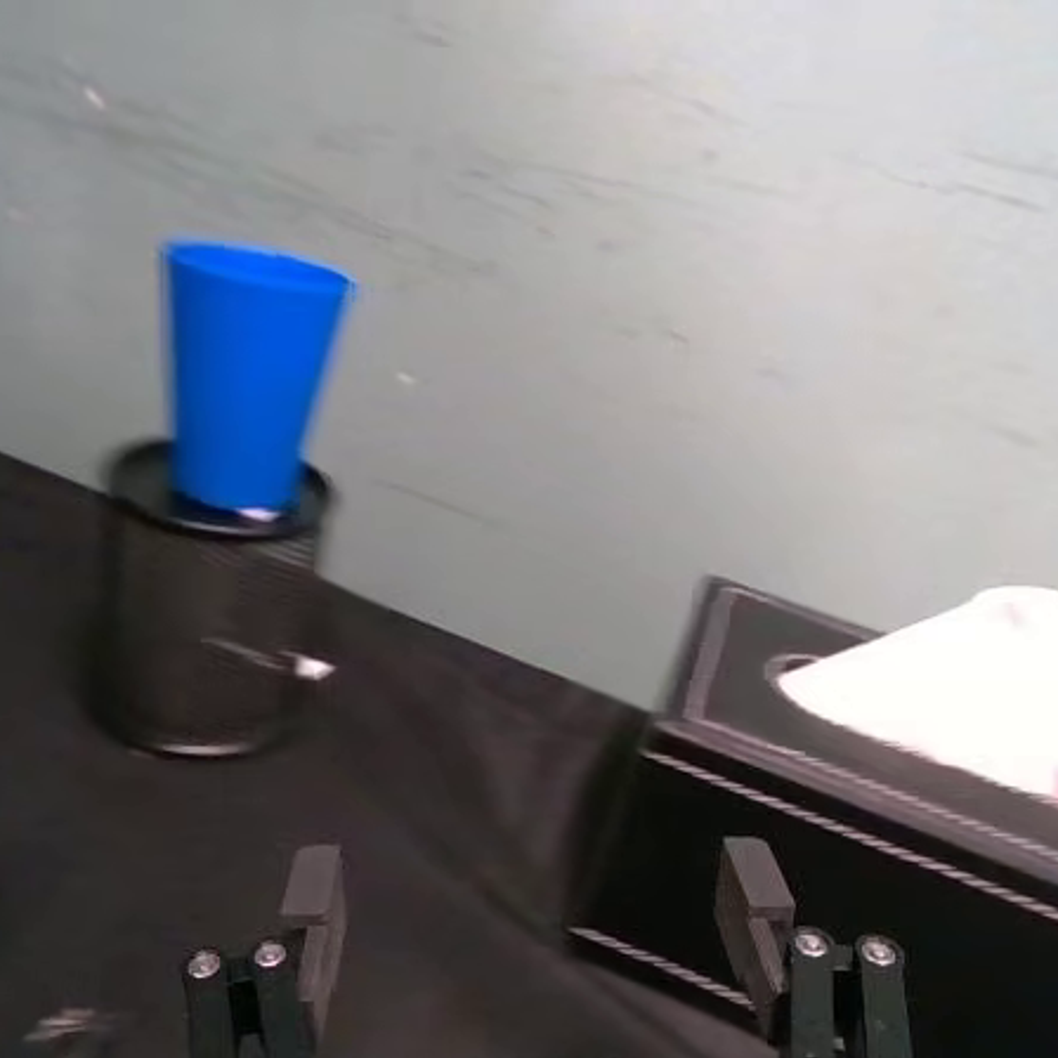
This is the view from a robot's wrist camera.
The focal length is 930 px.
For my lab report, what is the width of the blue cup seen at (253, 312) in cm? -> 4.9 cm
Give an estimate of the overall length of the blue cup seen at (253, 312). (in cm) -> 9.6 cm
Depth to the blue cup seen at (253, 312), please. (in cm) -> 29.1 cm
